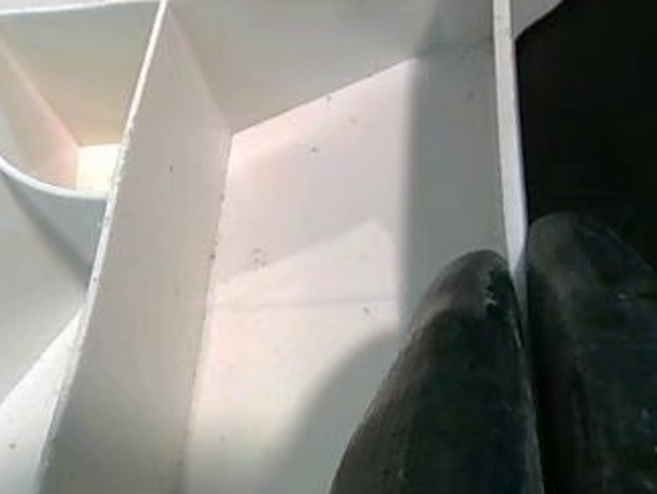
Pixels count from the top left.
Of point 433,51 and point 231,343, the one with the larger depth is point 433,51.
